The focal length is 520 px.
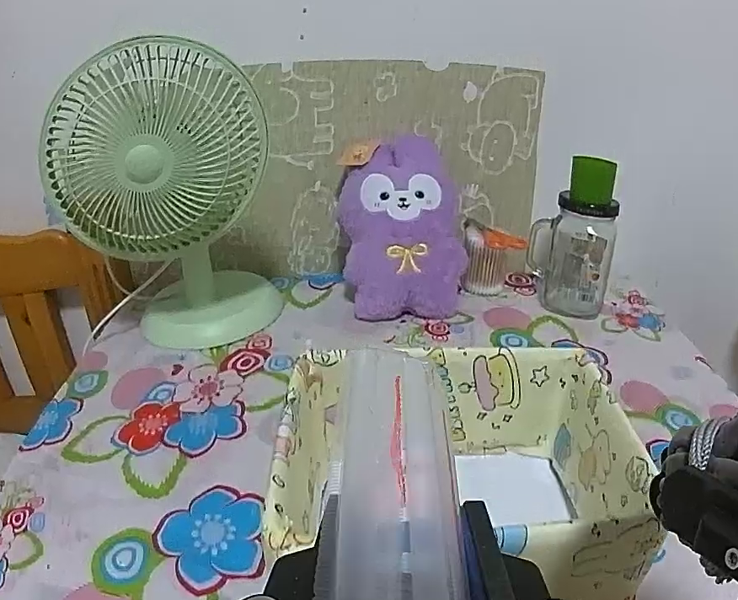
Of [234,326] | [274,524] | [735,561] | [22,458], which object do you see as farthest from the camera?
[234,326]

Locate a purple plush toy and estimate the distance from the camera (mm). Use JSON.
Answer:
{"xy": [401, 237], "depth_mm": 560}

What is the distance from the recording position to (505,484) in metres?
0.336

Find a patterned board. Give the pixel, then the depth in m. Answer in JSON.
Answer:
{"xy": [397, 127], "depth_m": 0.629}

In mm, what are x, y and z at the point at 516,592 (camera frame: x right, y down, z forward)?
(25, 48, 74)

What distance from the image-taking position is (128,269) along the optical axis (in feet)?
2.215

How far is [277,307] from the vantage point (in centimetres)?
60.2

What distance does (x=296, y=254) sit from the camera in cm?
69.4

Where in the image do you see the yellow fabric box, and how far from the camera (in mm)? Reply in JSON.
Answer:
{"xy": [599, 456], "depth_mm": 278}

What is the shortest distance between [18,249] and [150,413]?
404mm

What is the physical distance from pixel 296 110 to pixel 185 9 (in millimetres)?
202

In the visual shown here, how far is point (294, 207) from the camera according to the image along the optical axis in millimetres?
668

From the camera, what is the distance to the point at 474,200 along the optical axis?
67.0 cm

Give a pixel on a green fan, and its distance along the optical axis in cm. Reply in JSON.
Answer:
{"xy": [157, 169], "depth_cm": 40.9}

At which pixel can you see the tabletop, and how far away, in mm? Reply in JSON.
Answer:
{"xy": [127, 506], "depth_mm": 331}

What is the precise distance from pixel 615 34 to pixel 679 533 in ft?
2.187

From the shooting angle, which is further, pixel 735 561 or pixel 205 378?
pixel 205 378

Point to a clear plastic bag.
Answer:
[397,506]

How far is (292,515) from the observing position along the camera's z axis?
0.228m

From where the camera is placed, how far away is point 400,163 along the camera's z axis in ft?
1.973

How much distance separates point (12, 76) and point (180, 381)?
1.696 feet

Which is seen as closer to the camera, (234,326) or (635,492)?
(635,492)

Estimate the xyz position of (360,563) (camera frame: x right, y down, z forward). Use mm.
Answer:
(-2, 43, 78)
